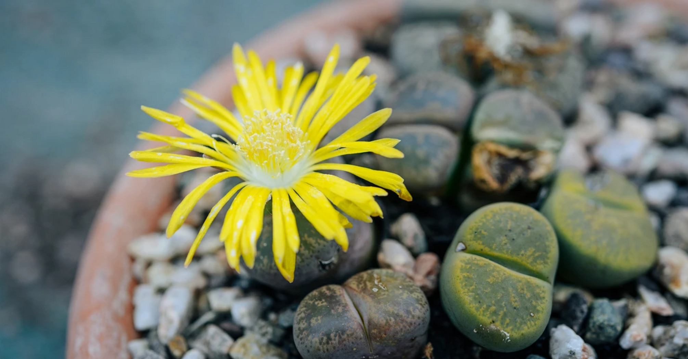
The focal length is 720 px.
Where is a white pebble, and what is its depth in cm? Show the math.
Location: (175, 311)
Endpoints: (164, 342), (183, 287)
Size in pixels = √((183 − 164)² + (342 − 287)²) = 58 px
Real size ≈ 1.2 cm
Distance = focal length × real size / size in pixels = 720 × 1.2 / 58 = 14.9 cm
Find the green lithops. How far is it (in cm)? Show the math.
Location: (500, 276)
Endpoints: (492, 349), (510, 202)
Size in pixels = √((510 − 492)² + (349 − 202)²) = 148 px
Real size ≈ 2.6 cm
Distance = focal length × real size / size in pixels = 720 × 2.6 / 148 = 12.6 cm
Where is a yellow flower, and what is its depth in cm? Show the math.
Location: (278, 156)
Endpoints: (129, 174), (397, 140)
Size in pixels = √((397 − 129)² + (174 − 140)²) = 270 px
Real size ≈ 5.0 cm
Distance = focal length × real size / size in pixels = 720 × 5.0 / 270 = 13.3 cm
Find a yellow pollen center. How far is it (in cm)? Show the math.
Location: (270, 145)
Endpoints: (270, 186), (271, 112)
Size in pixels = √((271 − 270)² + (186 − 112)²) = 74 px
Real size ≈ 1.4 cm
Distance = focal length × real size / size in pixels = 720 × 1.4 / 74 = 13.6 cm
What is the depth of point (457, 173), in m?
0.150
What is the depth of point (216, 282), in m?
0.153
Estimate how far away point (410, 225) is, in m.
0.147
